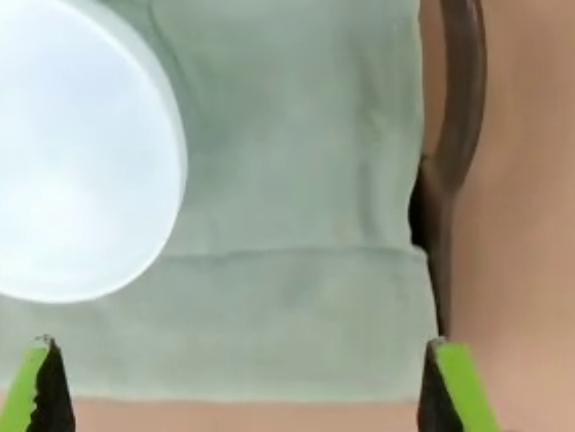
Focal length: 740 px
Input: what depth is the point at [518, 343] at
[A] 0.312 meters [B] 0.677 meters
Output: [A]
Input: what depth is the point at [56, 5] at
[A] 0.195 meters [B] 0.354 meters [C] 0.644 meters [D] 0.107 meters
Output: [A]
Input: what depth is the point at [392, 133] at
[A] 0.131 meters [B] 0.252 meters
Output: [B]
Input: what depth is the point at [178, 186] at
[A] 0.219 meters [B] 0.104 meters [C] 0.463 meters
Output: [A]
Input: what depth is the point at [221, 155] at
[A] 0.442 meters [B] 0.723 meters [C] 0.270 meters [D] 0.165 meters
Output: [C]
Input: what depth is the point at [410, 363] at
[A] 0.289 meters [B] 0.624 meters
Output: [A]
